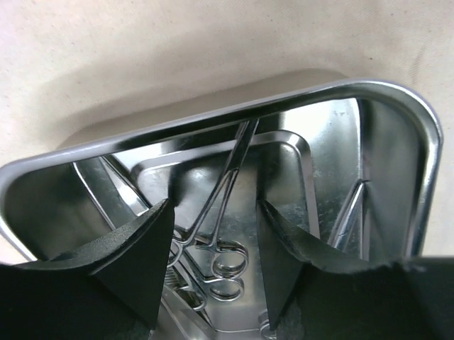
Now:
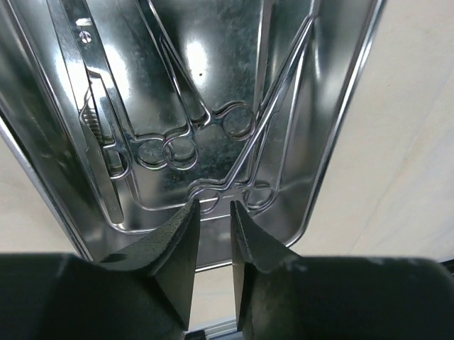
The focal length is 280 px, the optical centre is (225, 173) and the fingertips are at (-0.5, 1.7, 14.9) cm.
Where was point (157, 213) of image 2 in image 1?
[233, 333]
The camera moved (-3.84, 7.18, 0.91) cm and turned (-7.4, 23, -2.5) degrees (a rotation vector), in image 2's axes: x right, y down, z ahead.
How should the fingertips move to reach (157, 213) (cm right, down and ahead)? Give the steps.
Same point in image 1: (233, 333)
Lens distortion: small
With the camera's turn undone = (233, 333) rotated by (7.4, -23, 2.5) degrees = (112, 295)
Parallax in y = 295 − 213 = 82 px
Pixels from centre = 295 − 173 = 122 px
Depth = (focal length × move down − pixels from centre × move ahead) ÷ parallax = (280 × 7.18 − 122 × 0.91) ÷ 82 = (2010.4 − 111.02) ÷ 82 = 1899.38 ÷ 82 = 23.2 cm
Right of the camera = (x − centre x) × depth ÷ focal length = (157 − 225) × 23.2 ÷ 280 = -5.6 cm
Down from the camera = (y − centre y) × depth ÷ focal length = (213 − 173) × 23.2 ÷ 280 = 3.3 cm
From the fingertips = (right, down, depth) − fingertips = (-5.6, 3.3, 23.2) − (-0.5, 1.7, 14.9) = (-5.1, 1.6, 8.3) cm
Would the fingertips close on that exact spot? no
